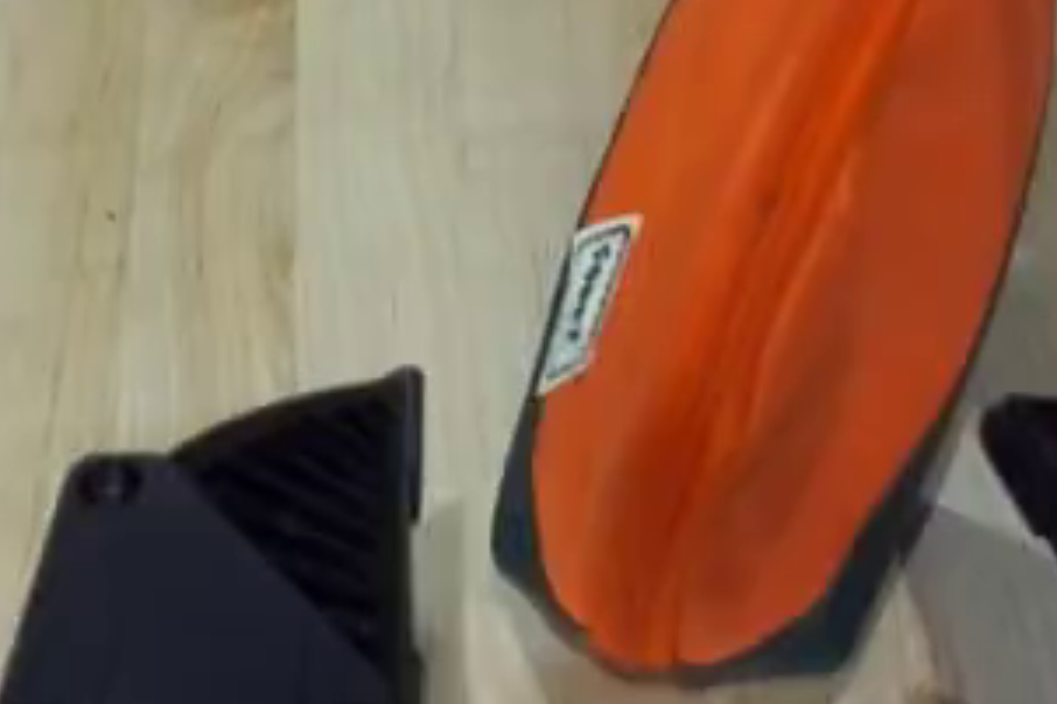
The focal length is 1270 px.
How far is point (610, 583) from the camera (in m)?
0.213
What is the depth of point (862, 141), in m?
0.208
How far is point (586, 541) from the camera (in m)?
0.215
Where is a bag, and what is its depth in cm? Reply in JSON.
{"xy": [817, 194], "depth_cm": 20.5}
